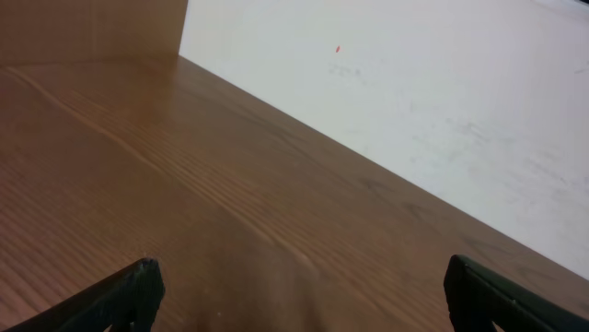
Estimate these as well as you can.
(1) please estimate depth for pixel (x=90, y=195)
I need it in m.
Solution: 0.300
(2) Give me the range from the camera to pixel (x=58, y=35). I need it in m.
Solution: 0.462
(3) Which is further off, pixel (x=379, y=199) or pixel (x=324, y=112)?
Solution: pixel (x=324, y=112)
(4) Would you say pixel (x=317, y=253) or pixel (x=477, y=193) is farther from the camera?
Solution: pixel (x=477, y=193)
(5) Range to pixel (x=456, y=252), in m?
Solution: 0.462
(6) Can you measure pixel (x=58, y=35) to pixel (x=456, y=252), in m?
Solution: 0.706
